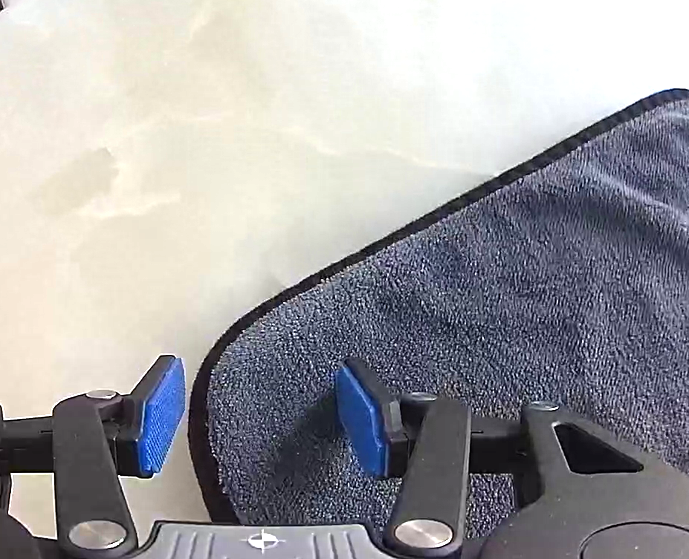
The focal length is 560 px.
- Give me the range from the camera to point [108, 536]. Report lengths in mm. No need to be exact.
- 60 millimetres
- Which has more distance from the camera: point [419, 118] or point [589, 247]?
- point [419, 118]
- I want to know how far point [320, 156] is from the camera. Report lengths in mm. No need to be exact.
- 224 millimetres
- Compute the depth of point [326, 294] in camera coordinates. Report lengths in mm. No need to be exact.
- 184 millimetres
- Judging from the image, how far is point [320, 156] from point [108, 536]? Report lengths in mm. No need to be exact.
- 185 millimetres
